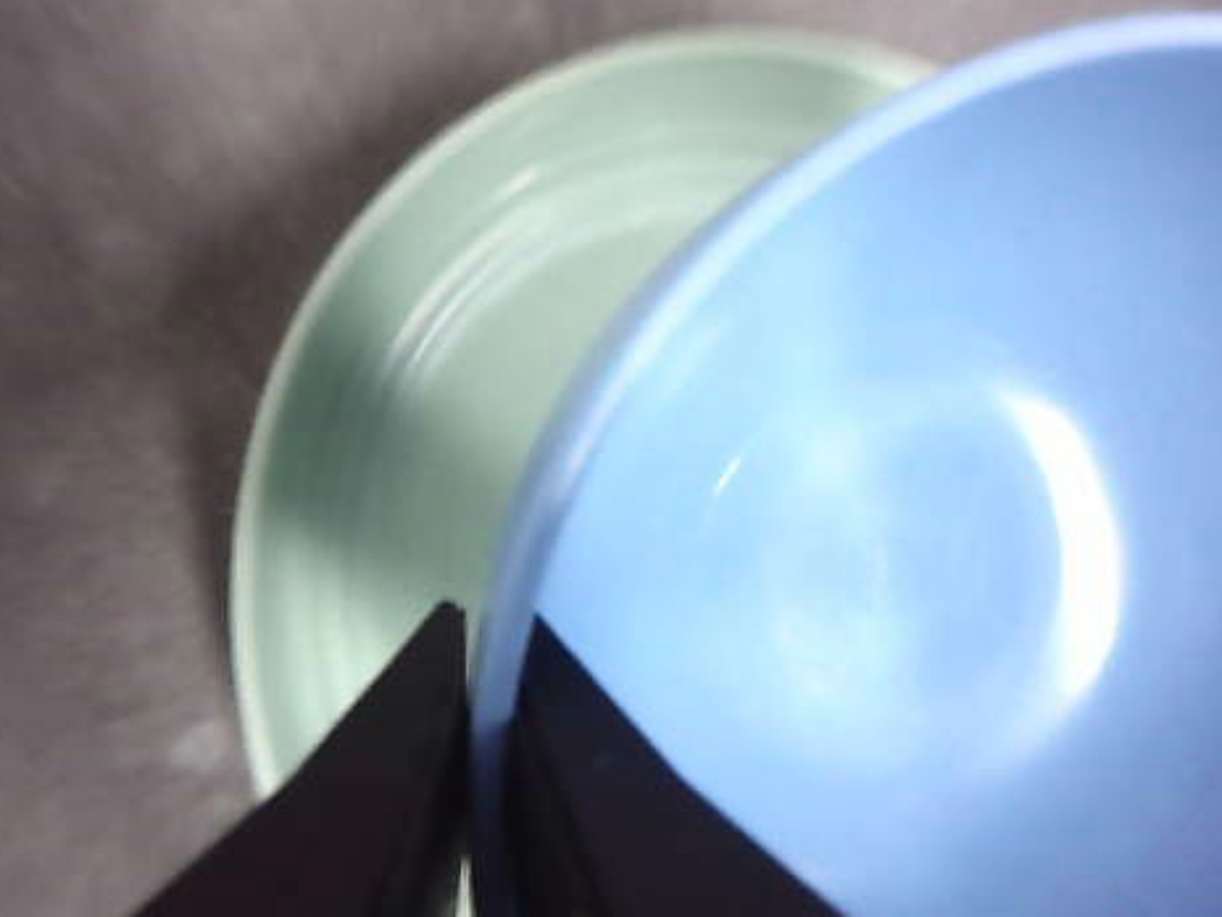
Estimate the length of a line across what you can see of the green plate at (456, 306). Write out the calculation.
Real size ~ 14.2 cm
Edges: (233, 635), (737, 30)
Size in the image = sqrt((737 - 233)**2 + (635 - 30)**2) = 787 px
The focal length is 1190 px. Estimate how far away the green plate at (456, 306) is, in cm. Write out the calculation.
Depth = focal length * real size / size in the image = 1190 * 14.2 / 787 = 21.5 cm
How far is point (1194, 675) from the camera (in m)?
0.163
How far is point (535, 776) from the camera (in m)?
0.090
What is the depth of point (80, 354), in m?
0.209
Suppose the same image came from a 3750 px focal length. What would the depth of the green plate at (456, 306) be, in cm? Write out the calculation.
Depth = focal length * real size / size in the image = 3750 * 14.2 / 787 = 67.7 cm
